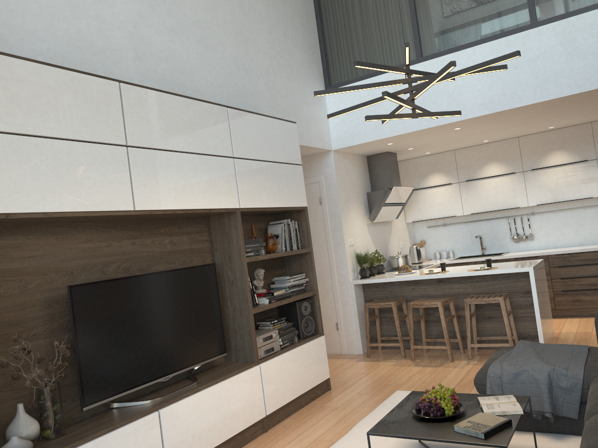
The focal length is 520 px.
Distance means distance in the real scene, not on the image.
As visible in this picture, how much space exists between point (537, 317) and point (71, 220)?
423cm

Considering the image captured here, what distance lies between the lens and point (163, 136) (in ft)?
11.0

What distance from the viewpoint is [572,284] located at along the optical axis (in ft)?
21.1

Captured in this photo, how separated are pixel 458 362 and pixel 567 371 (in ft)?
6.73

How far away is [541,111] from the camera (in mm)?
5390

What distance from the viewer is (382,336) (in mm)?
6088

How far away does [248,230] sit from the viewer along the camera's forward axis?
4.52m

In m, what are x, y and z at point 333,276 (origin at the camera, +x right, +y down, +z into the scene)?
(0.41, 0.62, 6.14)

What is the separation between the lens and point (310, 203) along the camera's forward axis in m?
6.27

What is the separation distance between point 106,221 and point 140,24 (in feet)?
4.98

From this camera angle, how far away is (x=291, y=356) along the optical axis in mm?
4238

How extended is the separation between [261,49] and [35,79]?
2802 mm

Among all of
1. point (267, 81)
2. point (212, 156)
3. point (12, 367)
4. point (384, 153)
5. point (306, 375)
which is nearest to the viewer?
point (12, 367)

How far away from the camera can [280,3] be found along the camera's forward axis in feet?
18.1

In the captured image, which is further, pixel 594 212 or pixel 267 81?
pixel 594 212

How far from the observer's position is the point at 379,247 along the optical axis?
22.6 feet

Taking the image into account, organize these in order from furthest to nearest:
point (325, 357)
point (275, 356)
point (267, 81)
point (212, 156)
point (267, 81) → point (325, 357) → point (275, 356) → point (212, 156)

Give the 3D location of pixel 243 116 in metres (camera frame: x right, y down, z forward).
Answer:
(-0.44, -0.85, 4.11)

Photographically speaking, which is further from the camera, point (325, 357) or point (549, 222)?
point (549, 222)

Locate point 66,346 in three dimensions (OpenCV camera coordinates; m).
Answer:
(-1.30, 0.68, 2.89)

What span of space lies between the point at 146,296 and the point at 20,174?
1.13 metres

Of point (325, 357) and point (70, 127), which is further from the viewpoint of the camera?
point (325, 357)

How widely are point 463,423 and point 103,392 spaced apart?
198 centimetres
